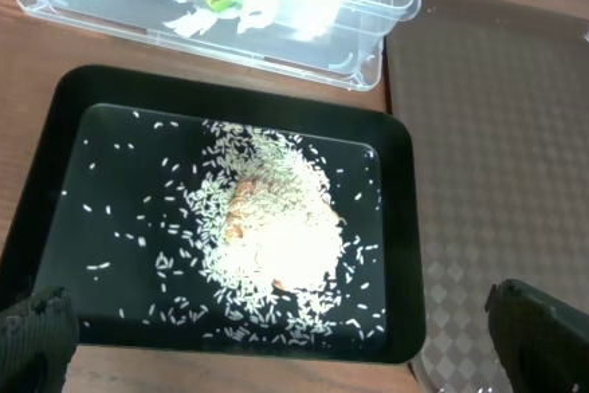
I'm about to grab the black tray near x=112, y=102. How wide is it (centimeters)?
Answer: 19.1 centimeters.
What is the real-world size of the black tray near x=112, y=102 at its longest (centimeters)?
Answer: 27.7 centimeters.
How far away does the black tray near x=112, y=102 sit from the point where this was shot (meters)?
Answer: 0.346 meters.
